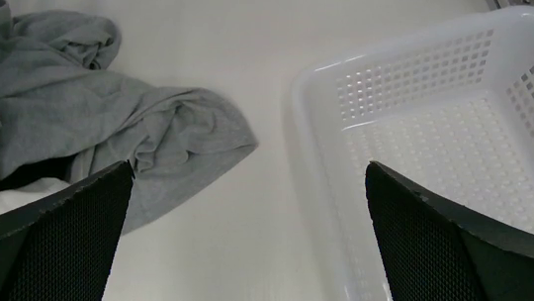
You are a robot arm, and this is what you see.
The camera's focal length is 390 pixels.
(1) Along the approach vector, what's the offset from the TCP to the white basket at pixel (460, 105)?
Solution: 21.6 centimetres
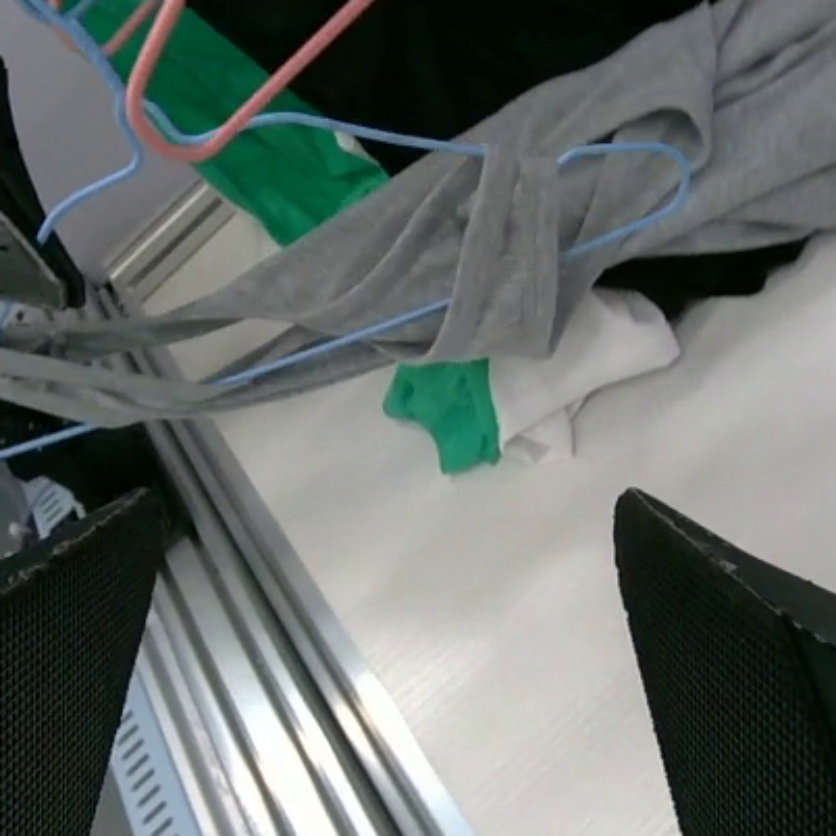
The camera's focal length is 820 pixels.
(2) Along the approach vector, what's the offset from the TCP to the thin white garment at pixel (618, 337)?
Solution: 22.6 centimetres
